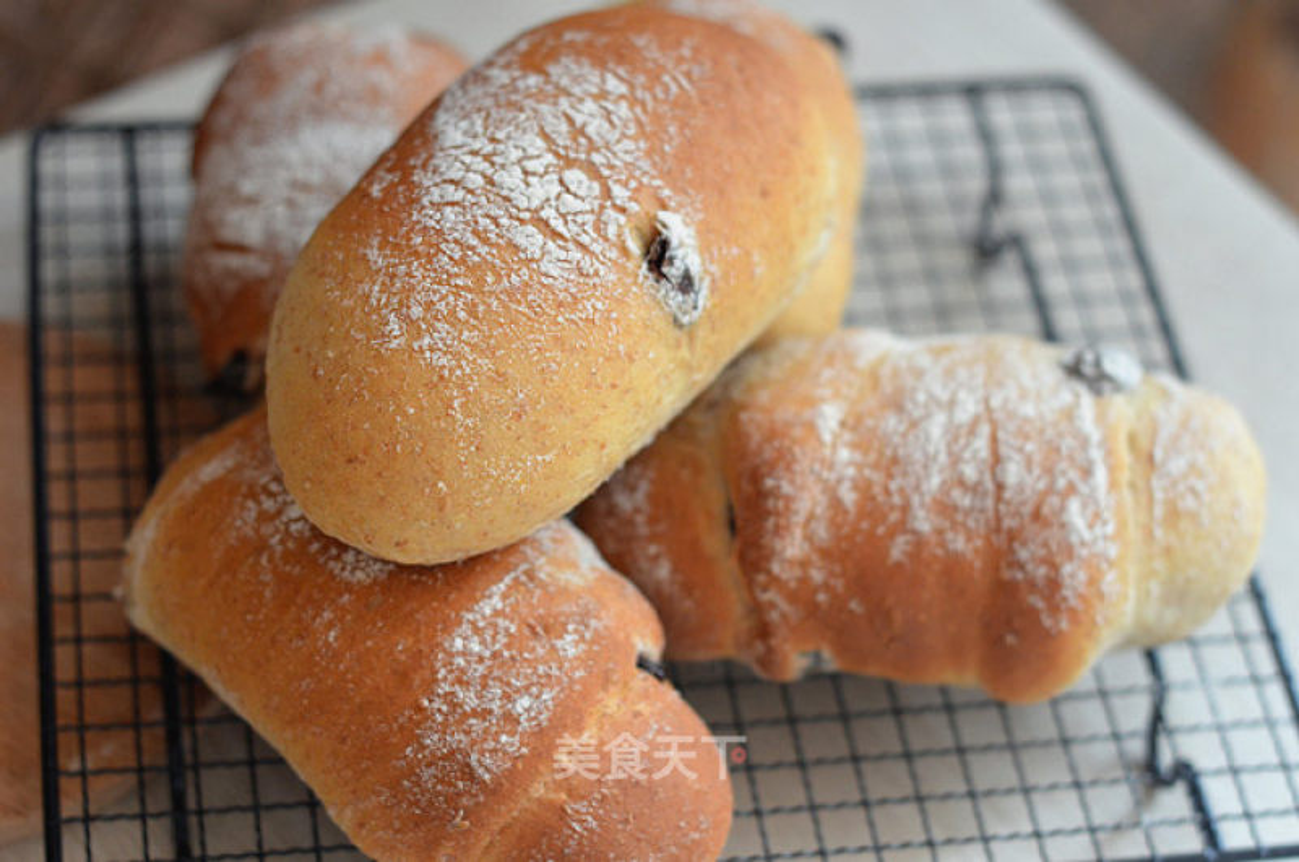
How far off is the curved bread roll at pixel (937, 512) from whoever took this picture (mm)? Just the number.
440
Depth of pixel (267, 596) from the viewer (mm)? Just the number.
424
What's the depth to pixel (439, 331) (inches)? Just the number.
16
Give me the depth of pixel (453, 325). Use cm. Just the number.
40
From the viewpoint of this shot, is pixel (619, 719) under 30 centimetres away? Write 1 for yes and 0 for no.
0
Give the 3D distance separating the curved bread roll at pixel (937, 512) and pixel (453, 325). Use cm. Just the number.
11
